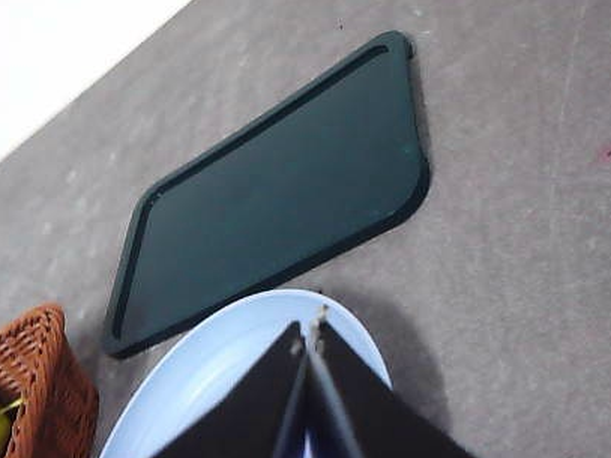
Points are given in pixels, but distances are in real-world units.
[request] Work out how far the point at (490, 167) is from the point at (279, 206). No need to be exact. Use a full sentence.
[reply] The direct distance between the point at (490, 167) and the point at (279, 206) works out to 0.14 meters.
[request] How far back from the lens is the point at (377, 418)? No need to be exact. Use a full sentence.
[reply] In this image, the depth of the point at (377, 418) is roughly 0.09 meters.
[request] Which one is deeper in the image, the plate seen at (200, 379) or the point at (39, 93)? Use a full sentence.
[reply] Comparing the plate seen at (200, 379) and the point at (39, 93), the more distant object is the point at (39, 93).
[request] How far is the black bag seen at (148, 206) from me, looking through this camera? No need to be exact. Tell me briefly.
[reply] I can't spot any black bag.
